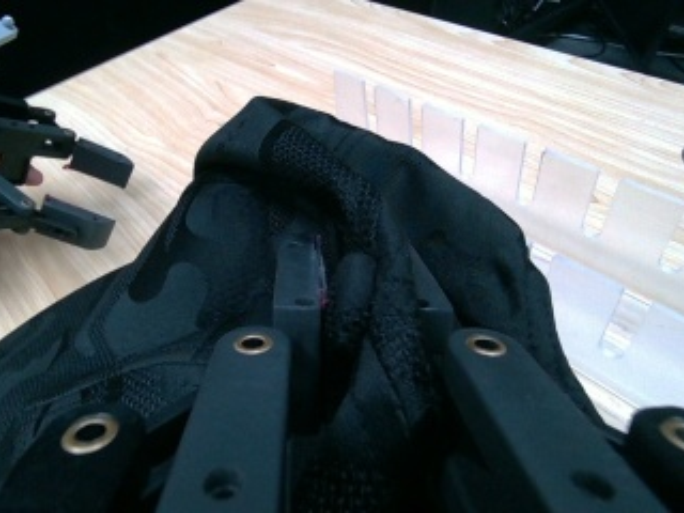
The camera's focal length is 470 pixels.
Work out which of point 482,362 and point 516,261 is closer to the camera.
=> point 482,362
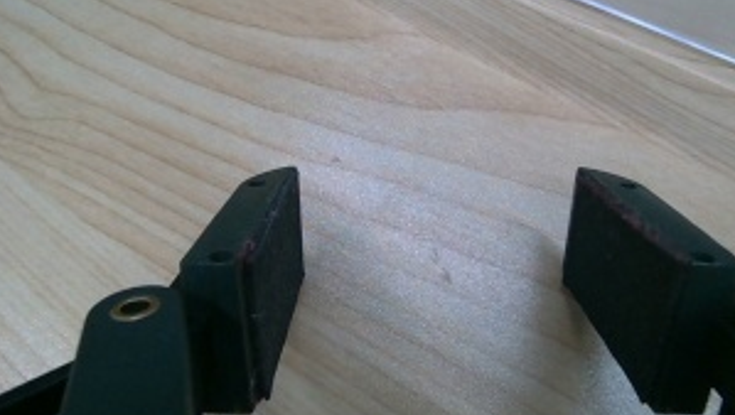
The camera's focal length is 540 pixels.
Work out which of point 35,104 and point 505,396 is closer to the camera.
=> point 505,396
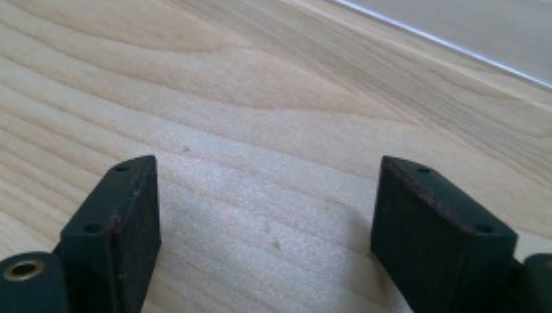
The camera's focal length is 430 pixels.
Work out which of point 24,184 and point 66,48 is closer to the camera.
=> point 24,184
